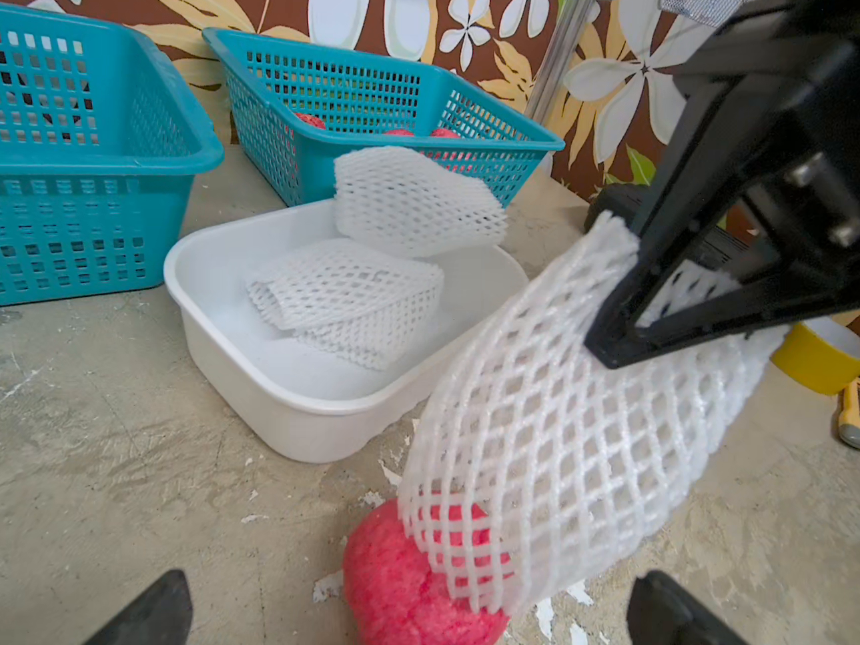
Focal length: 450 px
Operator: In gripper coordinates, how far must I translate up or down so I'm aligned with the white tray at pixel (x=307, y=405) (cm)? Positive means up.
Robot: -3
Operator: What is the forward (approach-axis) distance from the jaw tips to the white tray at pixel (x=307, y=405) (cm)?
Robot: 11
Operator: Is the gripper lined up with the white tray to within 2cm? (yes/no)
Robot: No.
